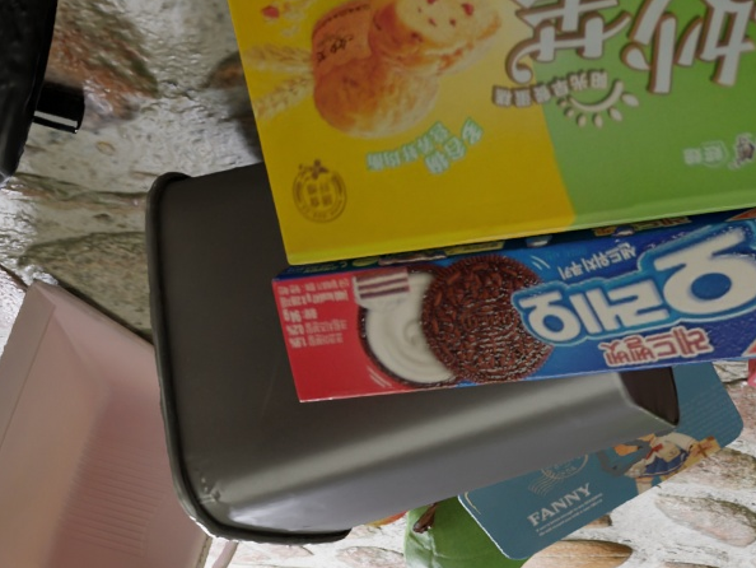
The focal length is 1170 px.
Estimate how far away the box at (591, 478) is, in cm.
71.2
